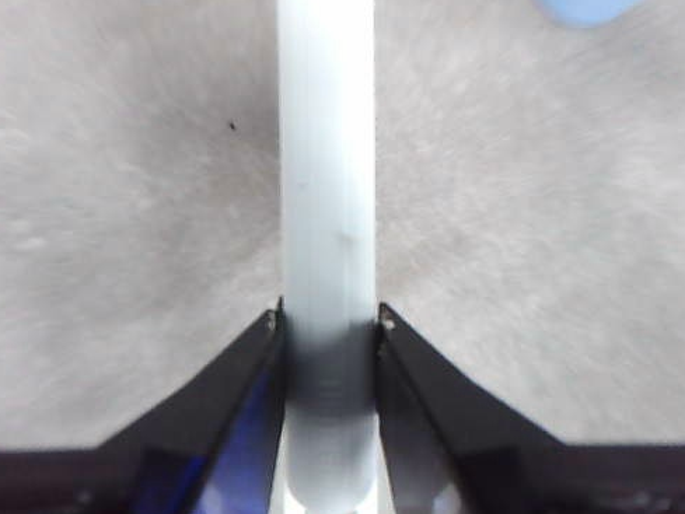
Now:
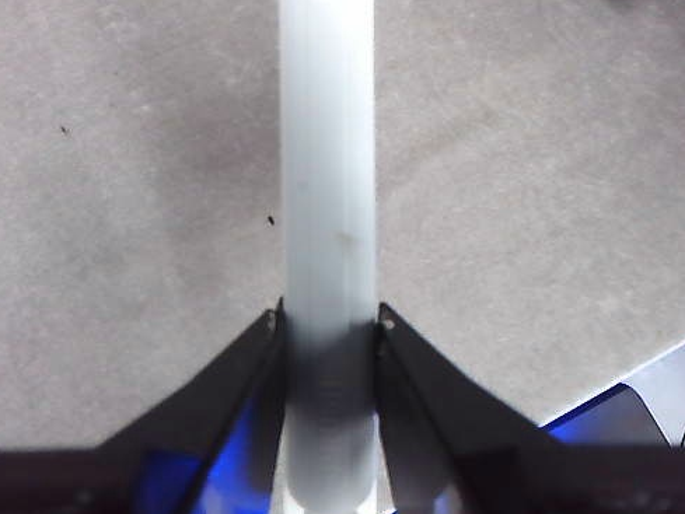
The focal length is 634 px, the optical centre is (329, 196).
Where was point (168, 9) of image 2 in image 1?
[72, 111]
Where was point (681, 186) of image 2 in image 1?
out of view
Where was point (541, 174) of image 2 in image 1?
[522, 315]
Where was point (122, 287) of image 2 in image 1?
hidden
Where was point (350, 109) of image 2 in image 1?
moved
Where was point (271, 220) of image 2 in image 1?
hidden
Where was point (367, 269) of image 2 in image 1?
moved
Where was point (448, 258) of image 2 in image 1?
hidden
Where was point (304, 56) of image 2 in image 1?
moved
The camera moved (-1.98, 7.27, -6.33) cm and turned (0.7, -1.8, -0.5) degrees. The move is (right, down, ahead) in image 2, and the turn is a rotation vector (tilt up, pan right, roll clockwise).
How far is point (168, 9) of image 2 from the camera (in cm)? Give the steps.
Match in image 1: (72, 111)
Lens distortion: small
Without the rotation = (72, 111) rotated by (-0.7, 1.8, 0.5) degrees = (96, 118)
Shift in y = 118 - 9 = 109 px
Pixels from centre = 118 - 196 = -78 px
Depth = (focal length * move down - pixels from centre * move ahead) / shift = (634 * 7.27 - (-78) * (-6.33)) / 109 = (4609.18 - 493.74) / 109 = 4115.44 / 109 = 37.8 cm
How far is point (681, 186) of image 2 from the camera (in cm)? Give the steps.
Match in image 1: out of view, so can't triangulate
Estimated depth ≈ 36.0 cm
